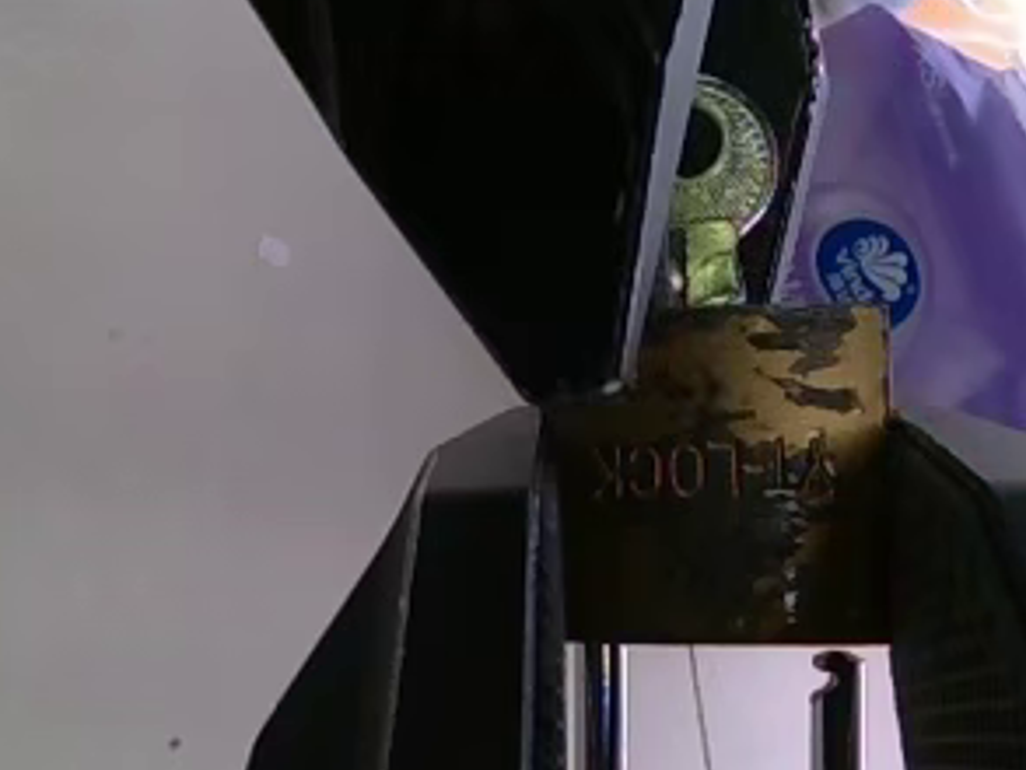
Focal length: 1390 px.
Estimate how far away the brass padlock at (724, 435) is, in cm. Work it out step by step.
Real span ≈ 2.3 cm
Edges: (724, 306), (724, 642)
Span in pixels = 642 - 306 = 336 px
Depth = focal length * real span / span in pixels = 1390 * 2.3 / 336 = 9.5 cm
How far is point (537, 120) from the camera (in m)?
0.086
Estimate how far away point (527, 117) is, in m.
0.086
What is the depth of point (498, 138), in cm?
8.8
